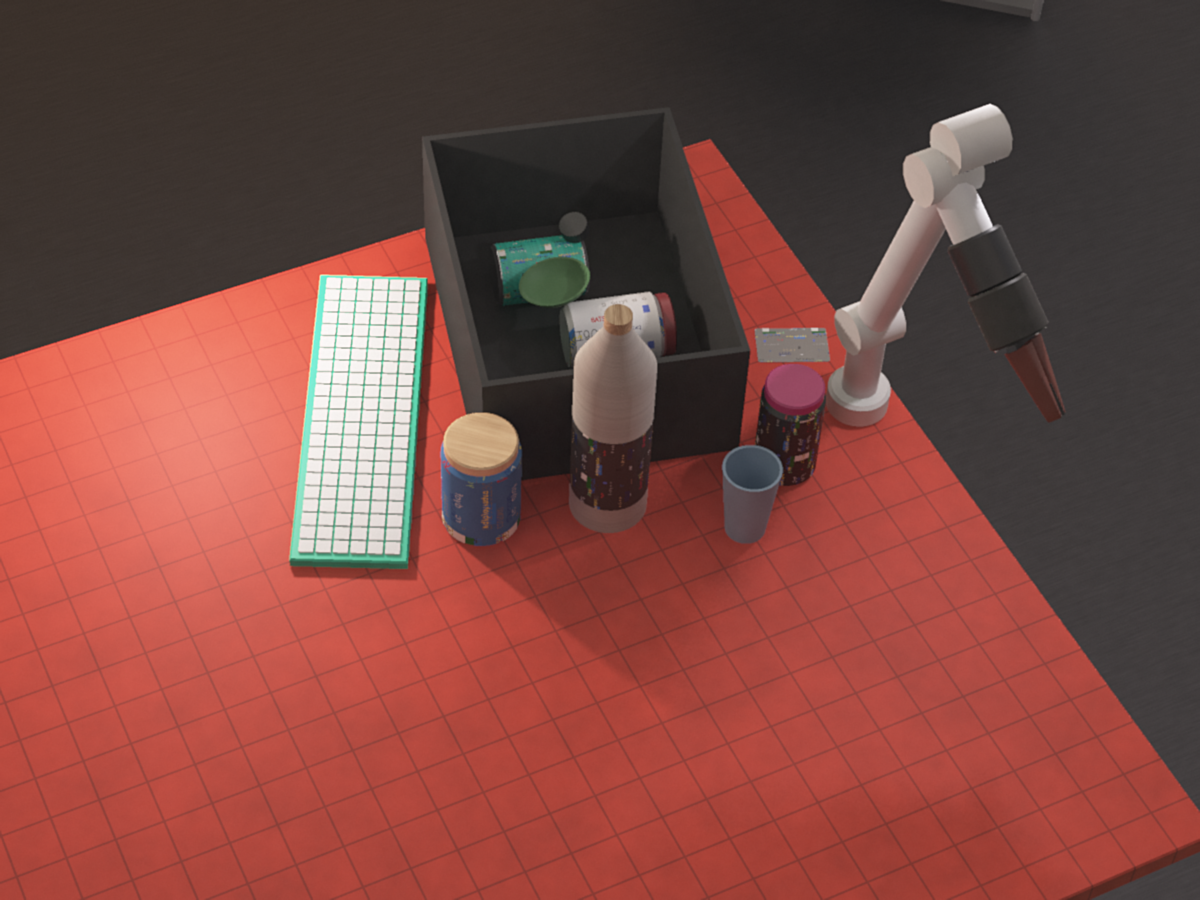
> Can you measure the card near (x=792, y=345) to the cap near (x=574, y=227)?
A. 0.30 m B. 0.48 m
A
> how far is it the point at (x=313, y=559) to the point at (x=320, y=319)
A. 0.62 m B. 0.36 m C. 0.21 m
B
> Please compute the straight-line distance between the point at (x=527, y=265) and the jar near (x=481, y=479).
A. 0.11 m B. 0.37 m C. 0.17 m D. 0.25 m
B
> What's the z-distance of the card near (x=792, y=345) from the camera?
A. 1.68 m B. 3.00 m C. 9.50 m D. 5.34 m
B
